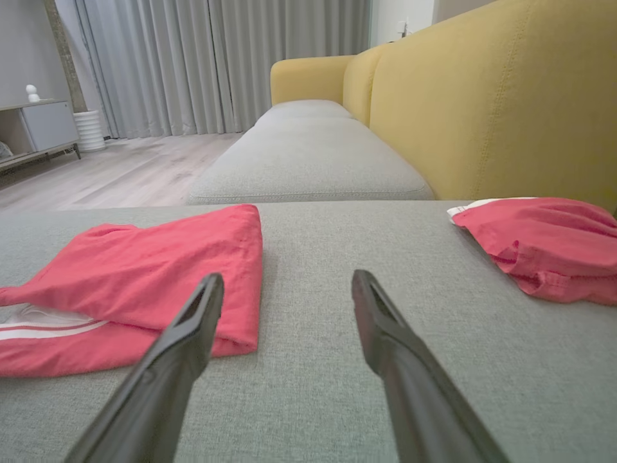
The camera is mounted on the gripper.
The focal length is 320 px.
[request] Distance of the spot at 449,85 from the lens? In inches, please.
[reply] About 27.6 inches.
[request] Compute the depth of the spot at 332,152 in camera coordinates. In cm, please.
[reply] Roughly 83.6 centimeters.
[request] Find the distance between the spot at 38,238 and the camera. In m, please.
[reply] I'd estimate 0.385 meters.
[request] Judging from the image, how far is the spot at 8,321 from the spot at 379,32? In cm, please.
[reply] Around 326.0 centimeters, point to point.
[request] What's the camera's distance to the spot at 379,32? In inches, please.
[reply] Somewhere near 112.0 inches.
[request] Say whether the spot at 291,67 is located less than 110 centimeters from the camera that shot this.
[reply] No
